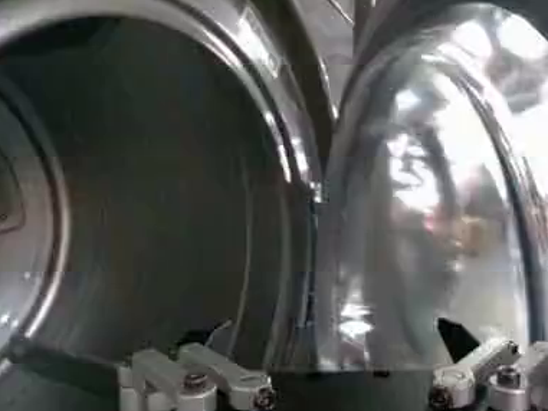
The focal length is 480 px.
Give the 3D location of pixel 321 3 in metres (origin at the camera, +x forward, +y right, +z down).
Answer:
(0.550, 0.056, -0.232)

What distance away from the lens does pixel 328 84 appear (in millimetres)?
541

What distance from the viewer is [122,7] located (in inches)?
13.48

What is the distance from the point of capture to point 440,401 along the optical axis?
136 mm

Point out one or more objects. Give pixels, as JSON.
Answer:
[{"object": "drum", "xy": [75, 209]}]

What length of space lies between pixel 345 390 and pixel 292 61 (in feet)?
1.341

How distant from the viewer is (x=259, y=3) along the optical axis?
1.484 feet

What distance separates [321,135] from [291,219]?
0.105m

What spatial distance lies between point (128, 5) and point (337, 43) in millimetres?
310

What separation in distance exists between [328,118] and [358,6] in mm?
203

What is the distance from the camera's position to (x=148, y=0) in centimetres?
36.1

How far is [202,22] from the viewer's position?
0.410 m

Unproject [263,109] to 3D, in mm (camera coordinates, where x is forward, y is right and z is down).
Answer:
(491, -9, -97)

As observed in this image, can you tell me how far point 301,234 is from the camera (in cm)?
56.6

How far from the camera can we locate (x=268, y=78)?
488mm
